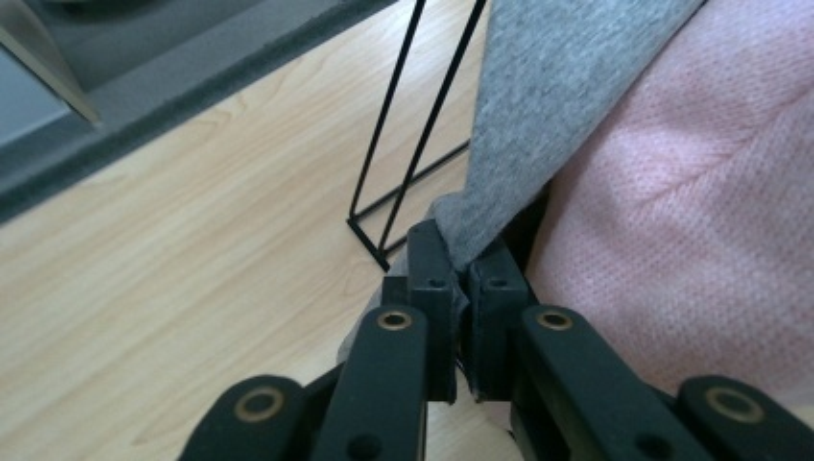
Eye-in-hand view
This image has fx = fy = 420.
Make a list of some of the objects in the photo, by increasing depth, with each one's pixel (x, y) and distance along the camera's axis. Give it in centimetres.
- pink knit cloth: [682, 229]; 8.1 cm
- dark gray tray: [146, 66]; 123.2 cm

